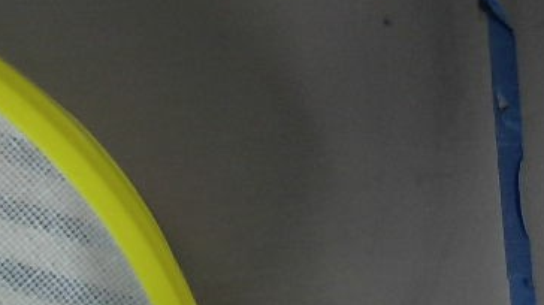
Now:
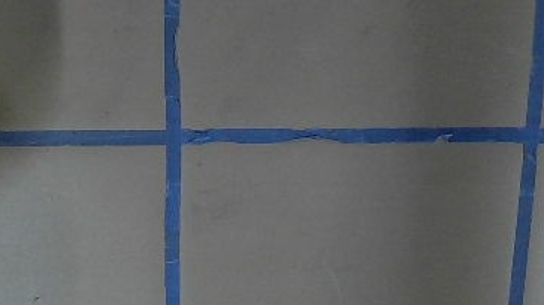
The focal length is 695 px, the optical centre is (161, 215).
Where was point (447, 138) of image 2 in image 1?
out of view
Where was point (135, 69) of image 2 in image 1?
[456, 239]
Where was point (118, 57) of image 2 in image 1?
[427, 223]
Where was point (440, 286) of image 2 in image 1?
out of view
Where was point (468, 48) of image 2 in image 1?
out of view
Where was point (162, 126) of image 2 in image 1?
out of view
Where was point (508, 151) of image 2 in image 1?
out of view
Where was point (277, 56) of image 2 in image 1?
out of view
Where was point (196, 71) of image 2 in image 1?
out of view
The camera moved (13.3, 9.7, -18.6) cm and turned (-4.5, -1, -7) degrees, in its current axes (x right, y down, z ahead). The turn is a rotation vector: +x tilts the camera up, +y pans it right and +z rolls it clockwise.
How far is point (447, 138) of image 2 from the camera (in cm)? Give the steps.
Match in image 1: out of view, so can't triangulate
Estimated depth ≈ 45.8 cm
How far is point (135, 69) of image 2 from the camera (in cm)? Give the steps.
Match in image 1: (456, 239)
Lens distortion: small
Without the rotation = (456, 239) rotated by (4.5, 1, 7) degrees = (468, 221)
Disparity in x = 468 - 135 = 333 px
Pixels from centre = 468 - 161 = 307 px
Depth = (focal length × move right - pixels from centre × move ahead) / disparity = (695 × 13.3 - 307 × (-18.6)) / 333 = (9243.5 - (-5710.2)) / 333 = 14953.7 / 333 = 44.9 cm
